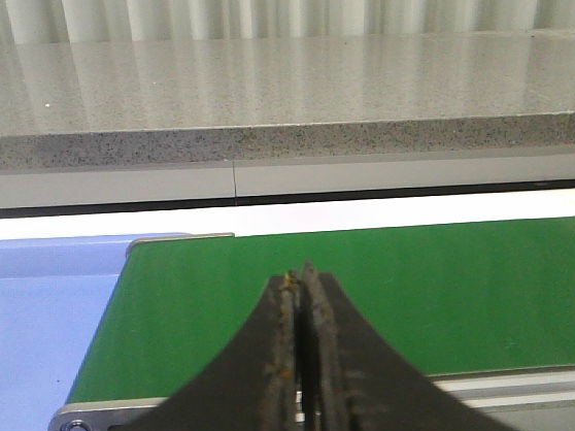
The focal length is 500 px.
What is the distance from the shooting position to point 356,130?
0.539 meters

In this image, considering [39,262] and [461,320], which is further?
[39,262]

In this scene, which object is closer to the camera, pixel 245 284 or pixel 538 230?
pixel 245 284

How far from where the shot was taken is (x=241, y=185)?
57.4 centimetres

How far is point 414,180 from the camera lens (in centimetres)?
58.4

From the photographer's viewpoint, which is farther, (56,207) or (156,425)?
(56,207)

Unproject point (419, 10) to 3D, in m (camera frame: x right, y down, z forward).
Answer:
(0.269, -0.416, 1.010)

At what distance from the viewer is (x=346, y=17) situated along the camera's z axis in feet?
3.265

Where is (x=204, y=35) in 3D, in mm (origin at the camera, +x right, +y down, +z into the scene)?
(-168, -364, 1013)

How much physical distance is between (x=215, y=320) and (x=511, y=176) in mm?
431

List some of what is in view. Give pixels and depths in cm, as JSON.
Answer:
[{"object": "belt", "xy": [431, 287], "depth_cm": 32.0}]

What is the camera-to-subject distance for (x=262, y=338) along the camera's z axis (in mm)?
90

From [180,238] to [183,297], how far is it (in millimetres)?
69

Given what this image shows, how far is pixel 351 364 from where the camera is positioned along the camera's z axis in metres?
0.079

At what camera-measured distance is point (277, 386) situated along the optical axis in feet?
0.244

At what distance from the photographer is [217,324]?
29.8 centimetres

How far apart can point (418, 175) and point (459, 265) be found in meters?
0.257

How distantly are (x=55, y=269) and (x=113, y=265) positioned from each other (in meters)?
0.051
